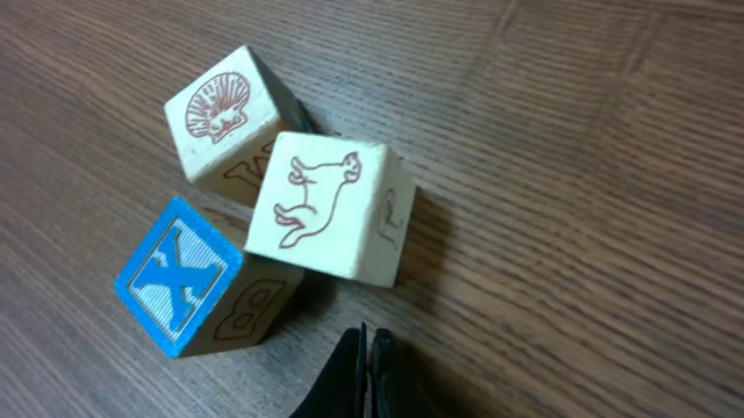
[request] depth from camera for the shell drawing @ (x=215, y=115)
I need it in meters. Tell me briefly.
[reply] The z-distance from the camera to the shell drawing @ (x=215, y=115) is 0.100 metres.
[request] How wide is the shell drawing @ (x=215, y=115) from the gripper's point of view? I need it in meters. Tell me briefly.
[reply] The shell drawing @ (x=215, y=115) is approximately 0.021 metres in width.
